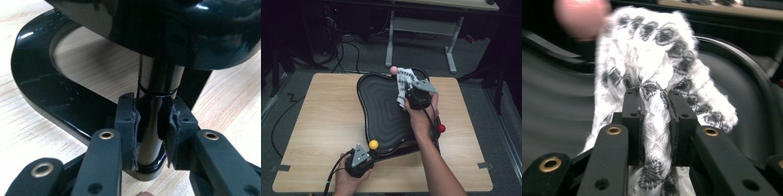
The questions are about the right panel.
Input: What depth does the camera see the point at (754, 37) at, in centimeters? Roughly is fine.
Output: Approximately 139 cm.
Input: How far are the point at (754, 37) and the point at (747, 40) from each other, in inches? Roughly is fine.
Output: 2 in or so.
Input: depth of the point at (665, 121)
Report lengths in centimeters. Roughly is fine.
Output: Roughly 9 cm from the viewpoint.
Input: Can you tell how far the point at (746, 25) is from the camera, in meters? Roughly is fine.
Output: Somewhere near 1.35 m.
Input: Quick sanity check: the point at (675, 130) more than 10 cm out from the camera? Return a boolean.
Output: false
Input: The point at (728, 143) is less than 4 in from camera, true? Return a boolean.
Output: true
